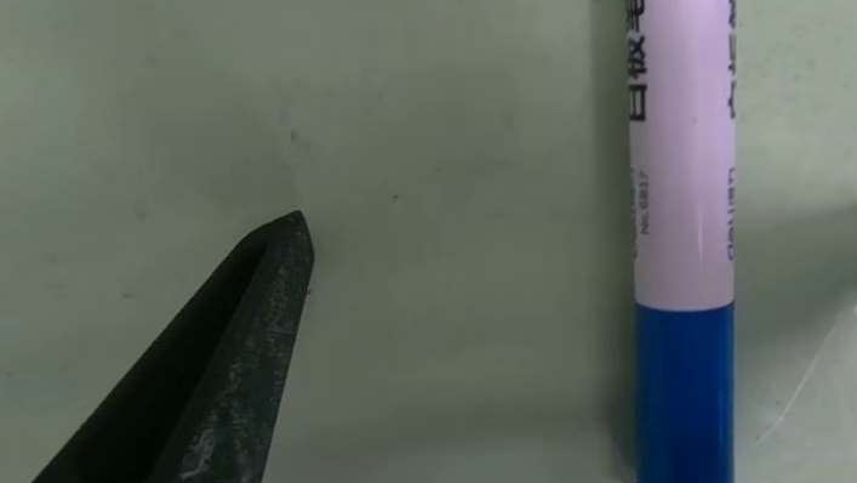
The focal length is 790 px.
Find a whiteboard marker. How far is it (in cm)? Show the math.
Location: (691, 415)
Edges: (632, 185), (735, 183)
Apparent span = sqrt((735 - 632)^2 + (185 - 183)^2) = 103 px
True span ≈ 1.5 cm
Depth = focal length * true span / apparent span = 790 * 1.5 / 103 = 11.5 cm
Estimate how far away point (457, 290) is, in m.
0.127
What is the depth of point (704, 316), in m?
0.116
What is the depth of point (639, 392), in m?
0.124
